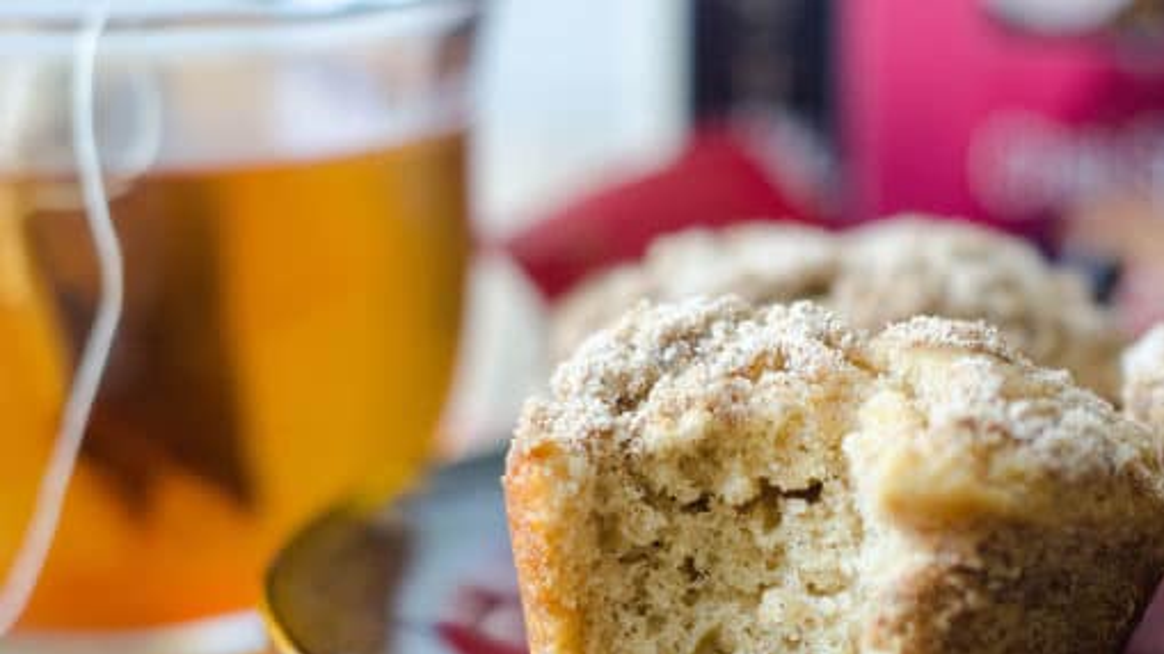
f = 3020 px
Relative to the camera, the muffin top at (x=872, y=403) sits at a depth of 0.311 metres.
